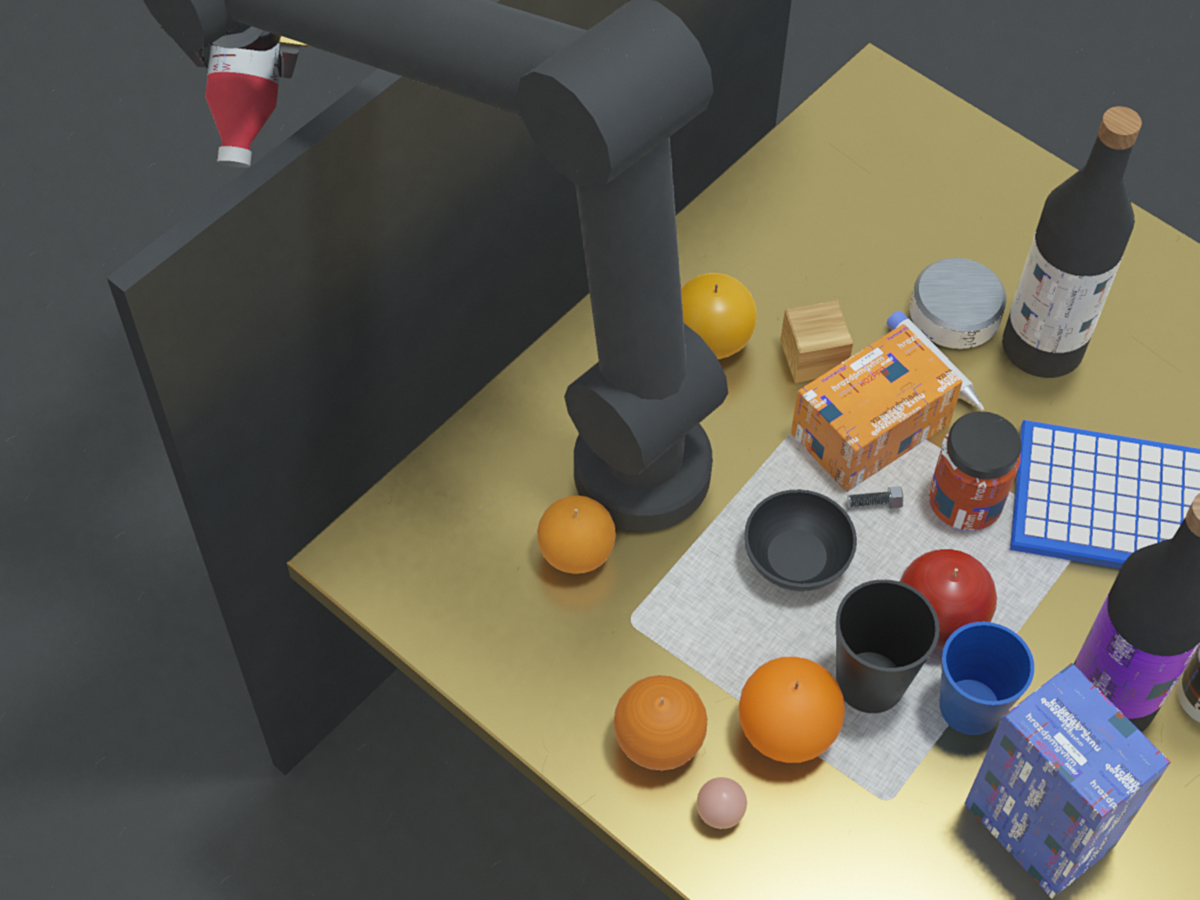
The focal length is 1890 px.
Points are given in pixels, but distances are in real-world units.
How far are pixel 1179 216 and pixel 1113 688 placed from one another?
1.33 meters

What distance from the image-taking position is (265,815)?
7.024 feet

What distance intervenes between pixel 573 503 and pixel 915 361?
32.8 centimetres

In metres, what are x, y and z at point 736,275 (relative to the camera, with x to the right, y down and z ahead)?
(0.129, -0.165, 1.785)

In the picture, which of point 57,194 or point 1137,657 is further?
point 57,194

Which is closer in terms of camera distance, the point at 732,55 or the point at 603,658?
the point at 603,658

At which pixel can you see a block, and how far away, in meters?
[815, 339], 1.685 meters

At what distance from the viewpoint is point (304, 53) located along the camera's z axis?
2777mm

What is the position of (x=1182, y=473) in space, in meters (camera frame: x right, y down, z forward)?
(0.509, 0.021, 1.653)

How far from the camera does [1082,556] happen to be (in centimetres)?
161.0

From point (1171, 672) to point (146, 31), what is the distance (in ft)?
6.31

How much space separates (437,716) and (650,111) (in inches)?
43.55

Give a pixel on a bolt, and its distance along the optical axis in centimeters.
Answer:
(878,498), 163.8 centimeters

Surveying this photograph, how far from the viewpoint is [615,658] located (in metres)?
1.57

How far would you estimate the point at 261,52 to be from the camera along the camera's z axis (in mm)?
1731

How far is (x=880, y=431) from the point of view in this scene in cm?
160.8

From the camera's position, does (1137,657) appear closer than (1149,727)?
Yes

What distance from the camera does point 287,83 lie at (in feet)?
9.00

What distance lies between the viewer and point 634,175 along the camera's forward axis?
1319 mm
